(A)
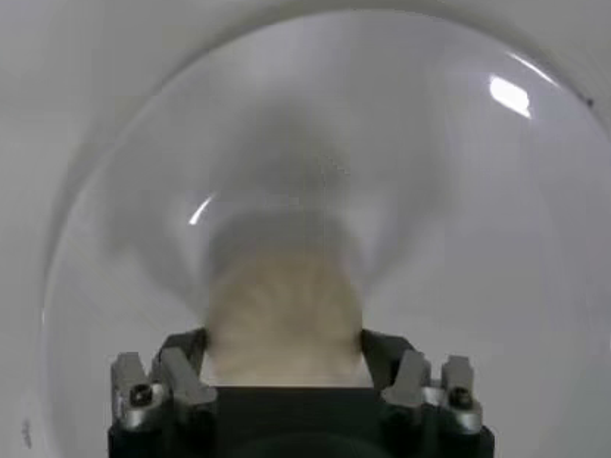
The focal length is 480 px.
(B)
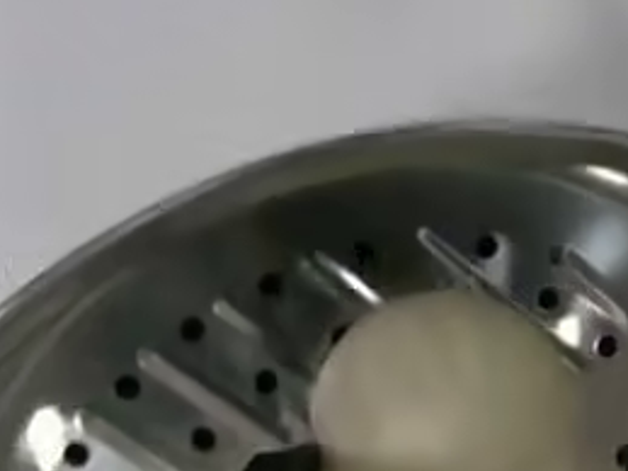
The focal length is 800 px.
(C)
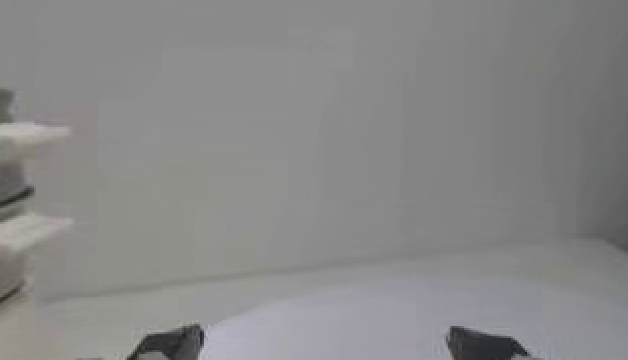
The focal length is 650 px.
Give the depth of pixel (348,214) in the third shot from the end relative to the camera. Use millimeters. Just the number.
254
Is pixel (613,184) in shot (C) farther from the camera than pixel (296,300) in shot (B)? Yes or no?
yes
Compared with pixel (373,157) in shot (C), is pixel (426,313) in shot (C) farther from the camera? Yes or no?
no
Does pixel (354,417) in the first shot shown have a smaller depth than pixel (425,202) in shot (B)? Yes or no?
yes
